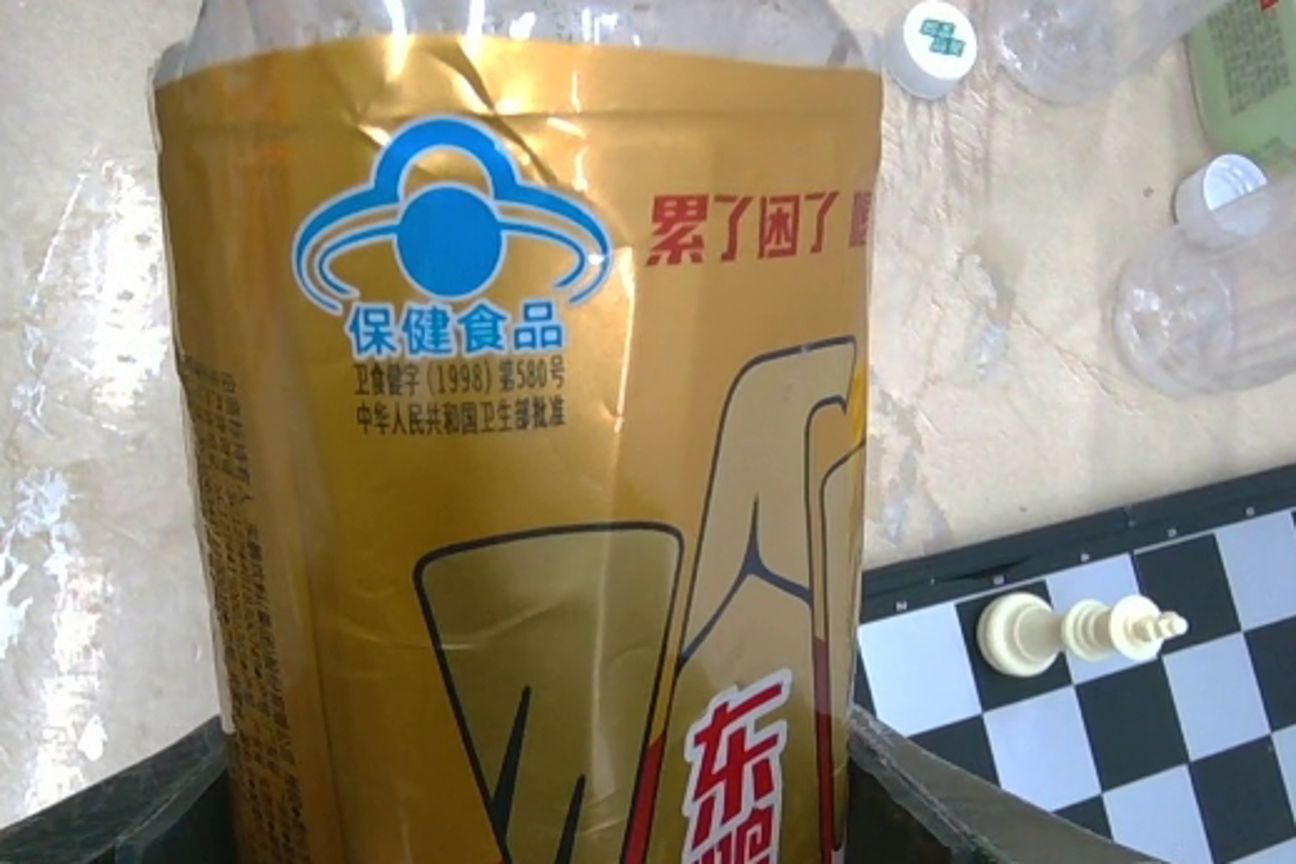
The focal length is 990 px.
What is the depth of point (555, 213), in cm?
6.3
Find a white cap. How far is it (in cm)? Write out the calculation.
Position in the image: (932, 51)
Edge pixels: (898, 82), (966, 15)
Apparent span = sqrt((966 - 898)^2 + (82 - 15)^2) = 95 px
Physical span ≈ 3.3 cm
Distance from the camera = focal length * physical span / apparent span = 990 * 3.3 / 95 = 34.4 cm
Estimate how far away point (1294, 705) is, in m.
0.331
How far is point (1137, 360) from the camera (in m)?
0.353
